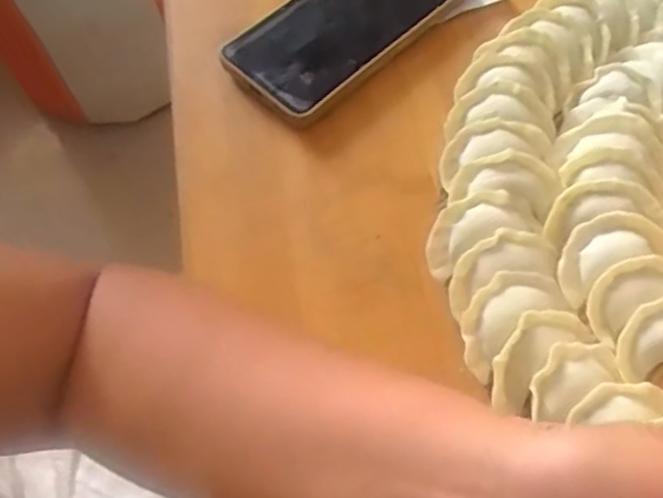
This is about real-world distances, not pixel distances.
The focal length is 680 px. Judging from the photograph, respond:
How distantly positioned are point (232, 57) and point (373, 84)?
0.301ft

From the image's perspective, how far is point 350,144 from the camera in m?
0.413

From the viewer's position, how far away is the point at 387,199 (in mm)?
396

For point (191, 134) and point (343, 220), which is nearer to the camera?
point (343, 220)

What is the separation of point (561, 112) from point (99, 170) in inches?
38.70

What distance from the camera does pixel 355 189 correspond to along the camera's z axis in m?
0.400

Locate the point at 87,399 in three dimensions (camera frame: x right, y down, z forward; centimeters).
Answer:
(-10.4, 6.4, 32.3)

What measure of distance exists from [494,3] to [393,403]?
31.9cm

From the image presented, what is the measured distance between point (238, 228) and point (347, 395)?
0.162 m

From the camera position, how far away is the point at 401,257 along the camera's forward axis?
1.250 feet

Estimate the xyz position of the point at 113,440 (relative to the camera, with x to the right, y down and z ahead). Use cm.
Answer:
(-9.3, 8.2, 32.4)

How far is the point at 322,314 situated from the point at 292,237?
0.159ft

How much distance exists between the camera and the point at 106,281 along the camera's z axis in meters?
0.332

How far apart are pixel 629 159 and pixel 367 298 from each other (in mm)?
163

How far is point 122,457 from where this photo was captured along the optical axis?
1.059 ft

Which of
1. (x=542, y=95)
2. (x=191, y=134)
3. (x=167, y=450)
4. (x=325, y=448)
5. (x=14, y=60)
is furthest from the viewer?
(x=14, y=60)

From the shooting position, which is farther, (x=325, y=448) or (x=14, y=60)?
(x=14, y=60)

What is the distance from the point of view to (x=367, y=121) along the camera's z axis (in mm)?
418

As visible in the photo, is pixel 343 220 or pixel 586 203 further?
pixel 343 220

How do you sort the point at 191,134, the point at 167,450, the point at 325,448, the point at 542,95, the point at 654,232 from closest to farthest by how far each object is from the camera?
the point at 325,448 < the point at 167,450 < the point at 654,232 < the point at 542,95 < the point at 191,134

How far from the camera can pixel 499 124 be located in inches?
14.94

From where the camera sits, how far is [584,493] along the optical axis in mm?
204

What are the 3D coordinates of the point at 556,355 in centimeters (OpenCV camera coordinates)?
(10.7, 5.0, 31.7)
